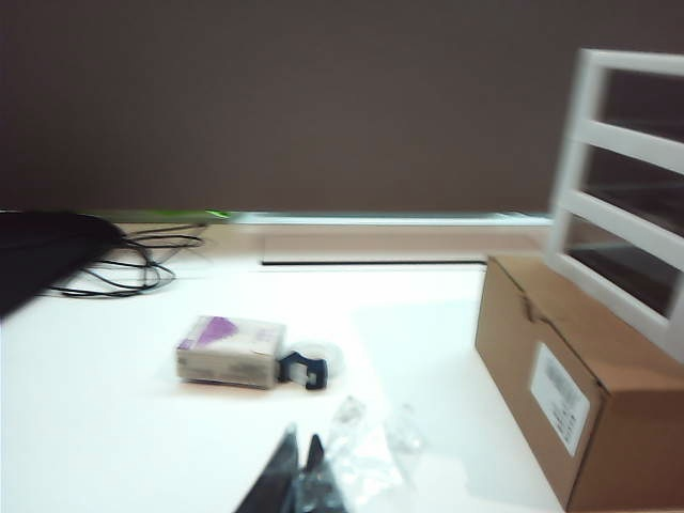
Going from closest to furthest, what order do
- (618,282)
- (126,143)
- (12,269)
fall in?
(618,282) < (12,269) < (126,143)

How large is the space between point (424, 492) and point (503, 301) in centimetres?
15.3

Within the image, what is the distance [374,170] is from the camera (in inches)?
26.68

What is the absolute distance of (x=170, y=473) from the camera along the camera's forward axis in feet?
1.015

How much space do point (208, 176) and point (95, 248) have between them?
0.552ft

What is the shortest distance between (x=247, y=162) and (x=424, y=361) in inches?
14.70

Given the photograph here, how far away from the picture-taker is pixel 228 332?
1.314 feet

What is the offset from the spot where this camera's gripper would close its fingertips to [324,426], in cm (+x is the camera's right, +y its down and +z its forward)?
(-1.0, 8.4, 25.6)

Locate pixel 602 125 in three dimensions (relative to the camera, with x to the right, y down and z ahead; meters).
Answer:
(0.167, -0.088, 0.324)

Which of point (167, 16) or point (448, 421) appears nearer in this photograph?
point (448, 421)

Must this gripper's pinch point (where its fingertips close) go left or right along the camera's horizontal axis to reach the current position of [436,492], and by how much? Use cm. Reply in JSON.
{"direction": "right", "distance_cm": 6.3}

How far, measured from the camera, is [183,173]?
64.7 centimetres

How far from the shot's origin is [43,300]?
1.621 ft

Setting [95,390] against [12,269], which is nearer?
[95,390]

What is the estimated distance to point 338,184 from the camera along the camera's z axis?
68.0cm

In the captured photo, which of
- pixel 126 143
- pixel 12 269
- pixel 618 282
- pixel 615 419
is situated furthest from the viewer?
pixel 126 143

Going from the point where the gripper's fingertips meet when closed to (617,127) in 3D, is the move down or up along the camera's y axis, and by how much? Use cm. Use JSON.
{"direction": "up", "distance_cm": 12.2}

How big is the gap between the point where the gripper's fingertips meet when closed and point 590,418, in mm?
230

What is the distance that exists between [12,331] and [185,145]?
0.982 feet

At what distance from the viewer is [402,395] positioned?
1.268 feet

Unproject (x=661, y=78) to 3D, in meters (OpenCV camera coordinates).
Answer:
(0.182, -0.105, 0.286)

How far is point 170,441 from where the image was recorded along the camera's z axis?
33.4 cm

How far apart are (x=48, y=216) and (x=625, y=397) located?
668mm

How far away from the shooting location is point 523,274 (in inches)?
14.82

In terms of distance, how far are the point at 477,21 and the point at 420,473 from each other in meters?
0.534

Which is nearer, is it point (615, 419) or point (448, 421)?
point (615, 419)

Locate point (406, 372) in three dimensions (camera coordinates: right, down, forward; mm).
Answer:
(47, 98, 414)
